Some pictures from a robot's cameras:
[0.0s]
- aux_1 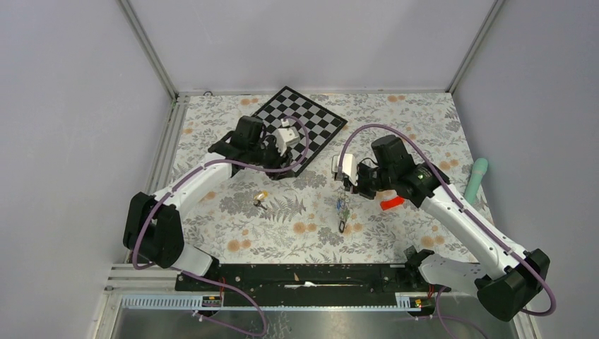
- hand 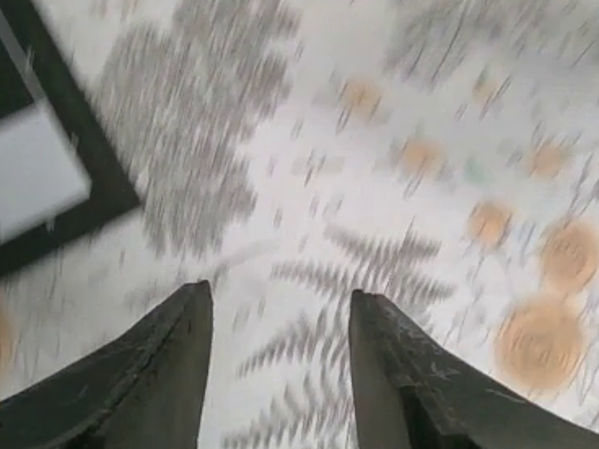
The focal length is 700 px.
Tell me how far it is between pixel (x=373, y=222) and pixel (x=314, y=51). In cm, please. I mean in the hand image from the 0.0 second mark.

The estimated distance from pixel (x=314, y=51) to pixel (x=373, y=222) is 7.6 cm.

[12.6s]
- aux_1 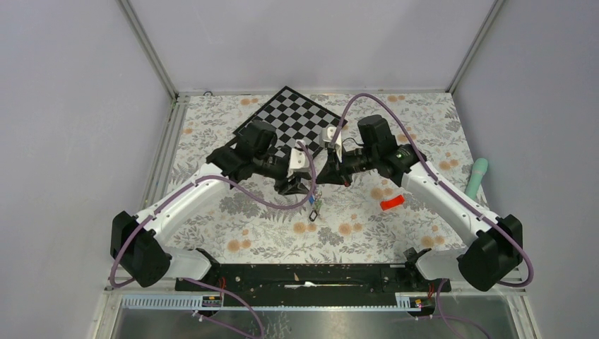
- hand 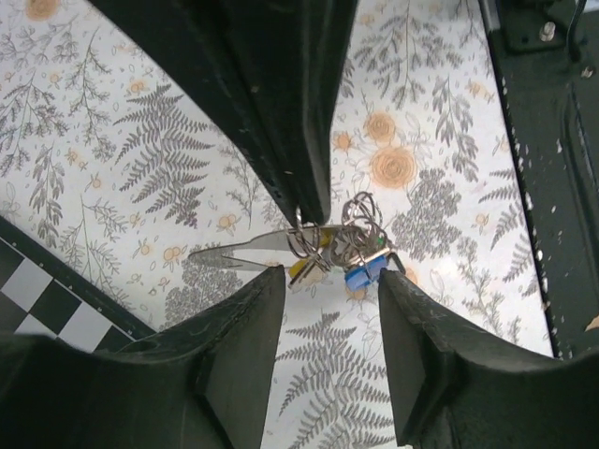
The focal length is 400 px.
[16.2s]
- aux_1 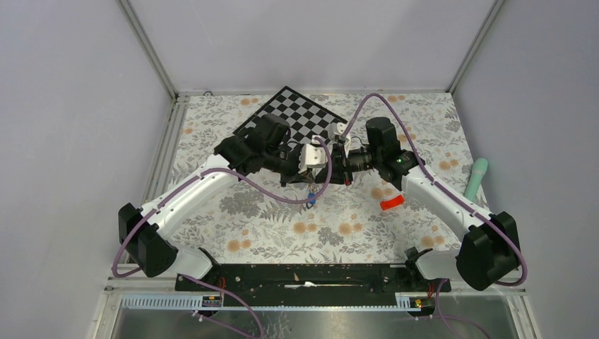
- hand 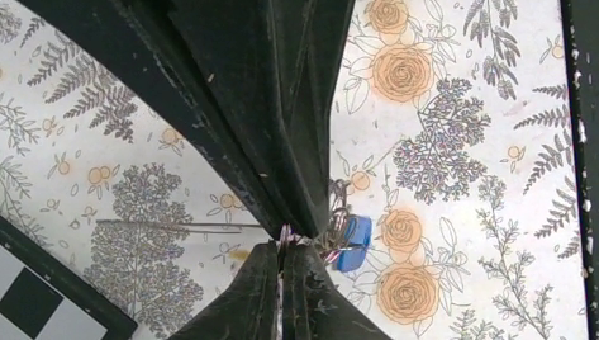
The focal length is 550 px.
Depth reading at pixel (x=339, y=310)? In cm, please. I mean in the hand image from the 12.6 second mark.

The distance from the camera to pixel (x=339, y=310) is 34.8 cm.

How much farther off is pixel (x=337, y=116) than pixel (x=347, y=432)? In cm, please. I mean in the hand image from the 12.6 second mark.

The depth offset of pixel (x=337, y=116) relative to pixel (x=347, y=432) is 6.2 cm.

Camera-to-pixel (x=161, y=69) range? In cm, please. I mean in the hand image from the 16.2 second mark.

The range from the camera to pixel (x=161, y=69) is 9.4 cm.

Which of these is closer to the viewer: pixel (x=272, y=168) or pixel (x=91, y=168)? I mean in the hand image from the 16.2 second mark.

Comparing pixel (x=272, y=168) and pixel (x=91, y=168), the smaller distance from the camera belongs to pixel (x=272, y=168).

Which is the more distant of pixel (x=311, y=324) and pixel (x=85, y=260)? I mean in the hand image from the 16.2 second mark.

Between pixel (x=311, y=324) and pixel (x=85, y=260), the more distant from the lens is pixel (x=85, y=260).

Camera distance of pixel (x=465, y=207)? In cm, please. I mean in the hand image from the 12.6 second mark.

Pixel (x=465, y=207) appears at a camera distance of 34.8 cm.

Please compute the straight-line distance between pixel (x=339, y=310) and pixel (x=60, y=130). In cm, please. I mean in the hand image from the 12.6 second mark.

Measured in 3D, the distance from pixel (x=339, y=310) to pixel (x=60, y=130) is 34.0 cm.

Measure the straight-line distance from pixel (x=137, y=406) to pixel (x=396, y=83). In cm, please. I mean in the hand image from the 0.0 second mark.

A straight line from pixel (x=137, y=406) to pixel (x=396, y=83) would be 23.3 cm long.

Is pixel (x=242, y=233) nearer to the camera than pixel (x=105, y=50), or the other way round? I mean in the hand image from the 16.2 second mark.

Of pixel (x=105, y=50) and pixel (x=242, y=233), the camera is closer to pixel (x=105, y=50).

